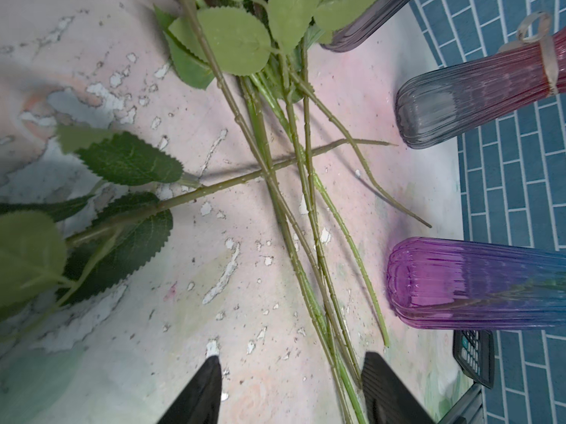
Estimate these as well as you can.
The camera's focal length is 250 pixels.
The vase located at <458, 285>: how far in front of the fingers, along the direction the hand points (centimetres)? 15.1 centimetres
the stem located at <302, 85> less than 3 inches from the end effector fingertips no
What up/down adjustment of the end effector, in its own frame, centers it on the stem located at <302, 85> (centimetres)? 8.4 centimetres up
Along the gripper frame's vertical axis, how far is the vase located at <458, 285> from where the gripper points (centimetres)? 9.7 centimetres down
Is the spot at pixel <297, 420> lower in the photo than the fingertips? yes
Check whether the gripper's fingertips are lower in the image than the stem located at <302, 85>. yes
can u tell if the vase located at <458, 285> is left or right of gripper right
